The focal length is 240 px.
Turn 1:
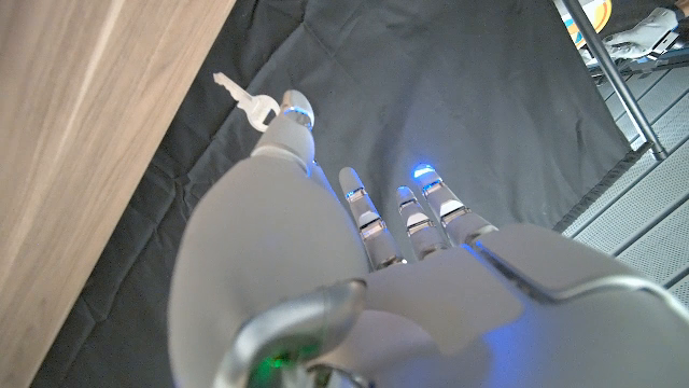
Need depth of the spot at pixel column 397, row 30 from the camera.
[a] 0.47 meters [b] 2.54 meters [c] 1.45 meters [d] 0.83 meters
a
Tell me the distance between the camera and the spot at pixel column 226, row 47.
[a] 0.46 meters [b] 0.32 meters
a
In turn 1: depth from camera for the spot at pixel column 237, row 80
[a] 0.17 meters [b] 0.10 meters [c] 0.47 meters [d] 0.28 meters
c
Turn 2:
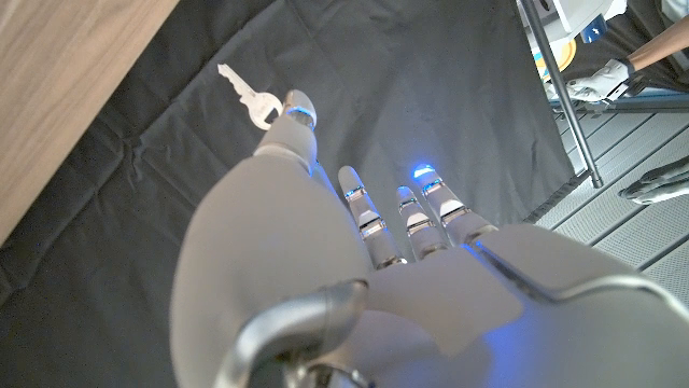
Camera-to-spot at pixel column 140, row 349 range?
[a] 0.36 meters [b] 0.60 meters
b
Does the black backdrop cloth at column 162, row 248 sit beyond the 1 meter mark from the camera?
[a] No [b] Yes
a
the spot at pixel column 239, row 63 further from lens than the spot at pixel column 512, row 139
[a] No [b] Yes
a
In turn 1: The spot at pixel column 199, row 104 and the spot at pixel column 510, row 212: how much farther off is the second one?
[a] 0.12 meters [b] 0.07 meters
a
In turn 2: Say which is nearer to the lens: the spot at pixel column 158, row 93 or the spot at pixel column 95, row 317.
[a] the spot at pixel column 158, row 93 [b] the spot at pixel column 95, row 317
a
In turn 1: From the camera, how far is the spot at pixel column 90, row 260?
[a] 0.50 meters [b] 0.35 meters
a
